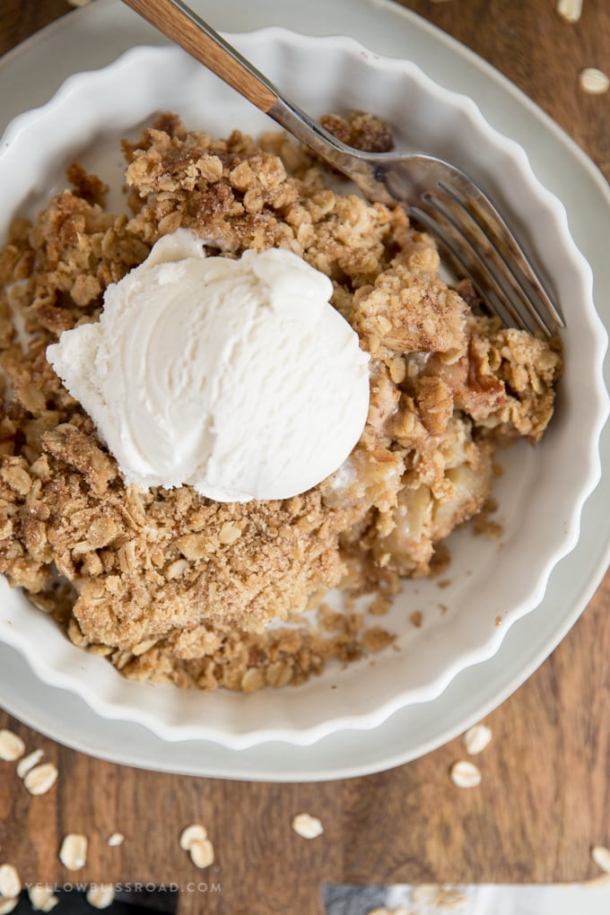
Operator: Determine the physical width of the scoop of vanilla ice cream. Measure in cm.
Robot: 6.5
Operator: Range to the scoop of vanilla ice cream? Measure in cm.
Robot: 25.1
